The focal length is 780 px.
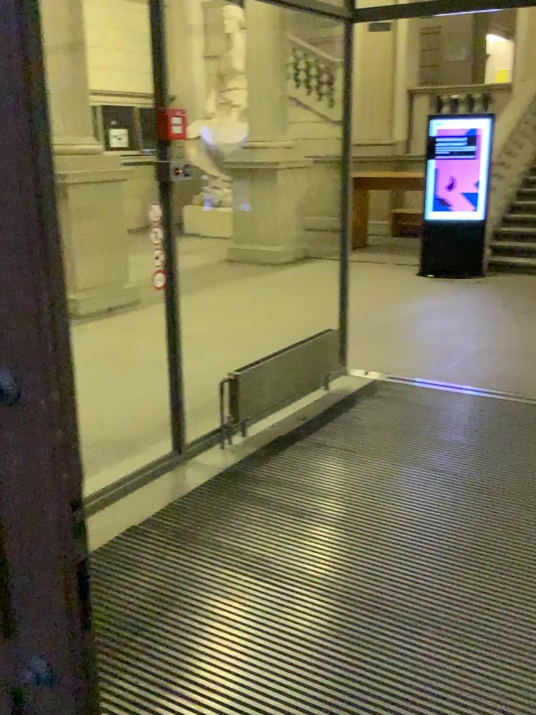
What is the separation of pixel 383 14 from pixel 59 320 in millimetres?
4270

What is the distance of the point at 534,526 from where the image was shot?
328cm

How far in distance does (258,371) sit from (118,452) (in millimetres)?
929

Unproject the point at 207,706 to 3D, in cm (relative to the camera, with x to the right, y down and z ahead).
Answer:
(-18, 102, 227)

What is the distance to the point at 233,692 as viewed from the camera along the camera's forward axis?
7.66ft

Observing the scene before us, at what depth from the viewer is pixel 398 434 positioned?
4330mm

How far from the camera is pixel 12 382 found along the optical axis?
1232mm

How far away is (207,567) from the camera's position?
3028mm

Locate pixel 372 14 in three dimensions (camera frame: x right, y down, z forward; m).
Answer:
(0.64, -2.09, 4.79)

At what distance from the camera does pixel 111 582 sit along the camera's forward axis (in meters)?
2.92

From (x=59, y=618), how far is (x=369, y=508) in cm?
234

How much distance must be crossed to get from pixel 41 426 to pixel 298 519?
7.61 ft

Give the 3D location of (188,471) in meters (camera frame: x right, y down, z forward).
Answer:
(-0.40, 0.57, 3.90)

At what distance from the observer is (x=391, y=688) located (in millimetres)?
2337

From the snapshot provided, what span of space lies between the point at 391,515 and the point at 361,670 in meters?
1.06

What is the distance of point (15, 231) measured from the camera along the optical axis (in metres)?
1.13

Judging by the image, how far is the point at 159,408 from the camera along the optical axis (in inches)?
186
